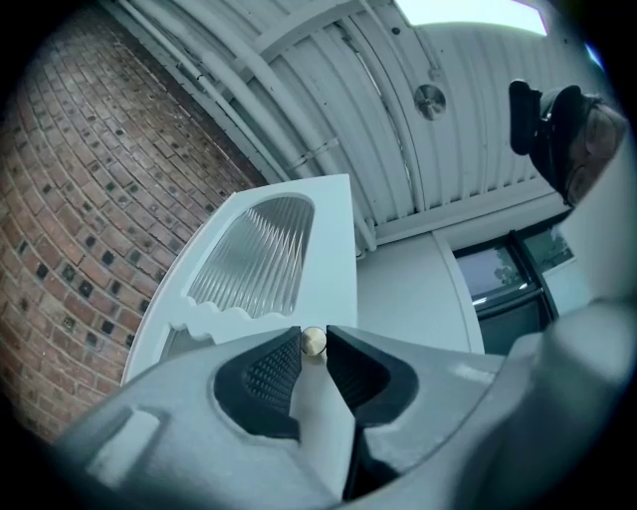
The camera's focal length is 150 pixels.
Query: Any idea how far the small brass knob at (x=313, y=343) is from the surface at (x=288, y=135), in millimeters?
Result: 1008 mm
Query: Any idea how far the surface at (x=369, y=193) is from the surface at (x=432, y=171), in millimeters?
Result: 623 mm
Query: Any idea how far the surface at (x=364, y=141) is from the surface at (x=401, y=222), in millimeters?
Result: 892 mm
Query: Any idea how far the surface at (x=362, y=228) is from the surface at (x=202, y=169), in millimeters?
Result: 1110 mm
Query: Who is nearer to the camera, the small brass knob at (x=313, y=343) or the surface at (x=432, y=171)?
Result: the small brass knob at (x=313, y=343)
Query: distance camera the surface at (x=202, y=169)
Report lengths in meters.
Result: 0.578 m
